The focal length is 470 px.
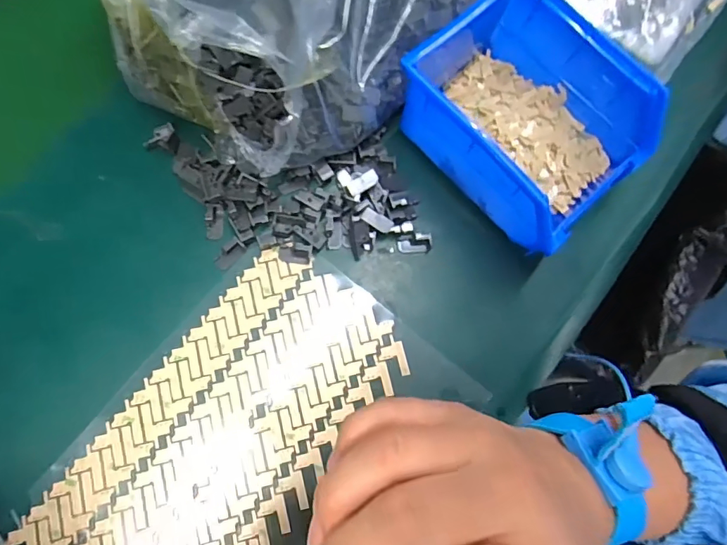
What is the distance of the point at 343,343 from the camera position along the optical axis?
0.971 feet

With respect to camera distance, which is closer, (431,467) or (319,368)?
(431,467)

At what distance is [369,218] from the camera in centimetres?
30.7

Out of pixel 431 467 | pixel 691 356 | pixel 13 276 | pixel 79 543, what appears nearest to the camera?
pixel 431 467

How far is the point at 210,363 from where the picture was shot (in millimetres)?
282

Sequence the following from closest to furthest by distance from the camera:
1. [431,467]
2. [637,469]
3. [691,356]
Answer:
[431,467] < [637,469] < [691,356]

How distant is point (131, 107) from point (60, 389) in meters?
0.19

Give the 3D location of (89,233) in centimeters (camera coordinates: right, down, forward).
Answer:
(-18.3, -2.6, 30.1)

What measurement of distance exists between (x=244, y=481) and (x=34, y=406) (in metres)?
0.14

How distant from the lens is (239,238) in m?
0.30

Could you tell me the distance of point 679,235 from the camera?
0.50 metres

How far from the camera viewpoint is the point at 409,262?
31.5cm

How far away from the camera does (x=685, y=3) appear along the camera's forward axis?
37.4cm

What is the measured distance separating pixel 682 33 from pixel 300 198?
1.026 feet

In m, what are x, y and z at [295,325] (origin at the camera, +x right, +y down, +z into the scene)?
(-0.044, 0.035, 0.296)

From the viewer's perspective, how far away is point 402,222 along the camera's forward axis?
31.5cm

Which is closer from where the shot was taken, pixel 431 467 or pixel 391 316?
pixel 431 467

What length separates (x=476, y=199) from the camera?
31.9 cm

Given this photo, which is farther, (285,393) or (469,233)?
(469,233)

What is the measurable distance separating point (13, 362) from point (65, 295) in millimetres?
50

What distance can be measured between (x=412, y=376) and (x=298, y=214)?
129 mm

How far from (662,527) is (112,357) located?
0.999 ft

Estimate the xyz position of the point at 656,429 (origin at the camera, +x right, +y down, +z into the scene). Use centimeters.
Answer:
(13.1, 7.1, 21.5)
